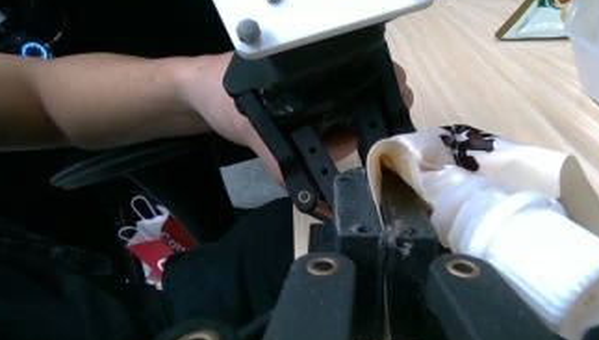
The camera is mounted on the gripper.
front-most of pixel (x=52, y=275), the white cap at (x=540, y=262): white cap at (x=540, y=262)
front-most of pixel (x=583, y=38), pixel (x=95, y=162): pixel (x=583, y=38)
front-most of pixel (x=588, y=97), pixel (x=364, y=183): pixel (x=364, y=183)
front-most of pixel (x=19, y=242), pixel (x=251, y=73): pixel (x=251, y=73)
